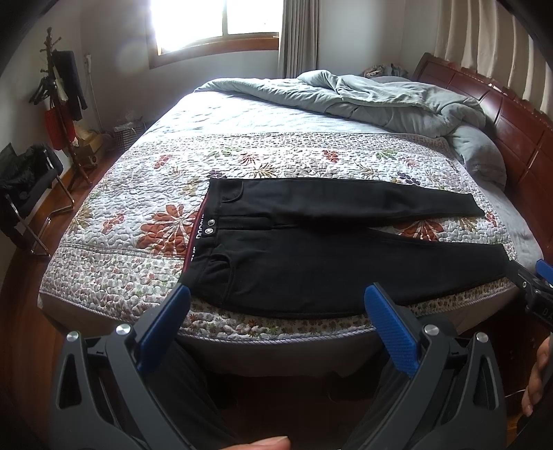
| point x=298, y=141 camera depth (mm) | 789 |
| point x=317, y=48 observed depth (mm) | 1470 |
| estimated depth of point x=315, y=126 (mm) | 907 |
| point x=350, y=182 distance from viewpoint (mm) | 567 |
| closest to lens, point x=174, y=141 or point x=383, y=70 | point x=174, y=141 |
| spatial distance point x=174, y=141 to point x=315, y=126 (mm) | 649 |
